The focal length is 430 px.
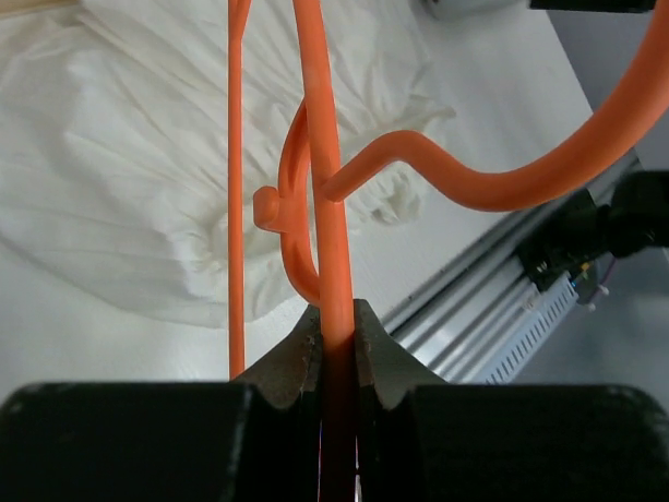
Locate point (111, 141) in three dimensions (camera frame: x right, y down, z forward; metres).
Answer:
(-0.141, -0.070, 0.269)

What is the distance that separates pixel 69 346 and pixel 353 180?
0.274 m

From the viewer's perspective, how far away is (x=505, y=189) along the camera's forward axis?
7.6 cm

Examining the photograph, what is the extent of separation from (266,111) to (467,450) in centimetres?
32.8

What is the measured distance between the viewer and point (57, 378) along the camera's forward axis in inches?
11.13

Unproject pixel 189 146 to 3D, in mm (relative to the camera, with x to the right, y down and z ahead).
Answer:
(-102, -74, 298)

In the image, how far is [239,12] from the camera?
19.7 cm

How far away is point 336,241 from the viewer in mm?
108

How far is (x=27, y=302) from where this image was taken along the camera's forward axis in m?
0.282

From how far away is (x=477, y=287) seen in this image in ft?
1.603

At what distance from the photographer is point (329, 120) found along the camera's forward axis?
0.370ft

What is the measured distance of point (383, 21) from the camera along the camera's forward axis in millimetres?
389

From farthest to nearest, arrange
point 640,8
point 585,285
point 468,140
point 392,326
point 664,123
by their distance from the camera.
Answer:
point 664,123, point 585,285, point 468,140, point 392,326, point 640,8

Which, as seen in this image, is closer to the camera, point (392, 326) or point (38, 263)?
point (38, 263)

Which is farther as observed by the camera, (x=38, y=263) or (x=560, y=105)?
(x=560, y=105)

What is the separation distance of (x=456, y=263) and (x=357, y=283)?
139mm

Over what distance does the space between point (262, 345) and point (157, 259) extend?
11.8cm
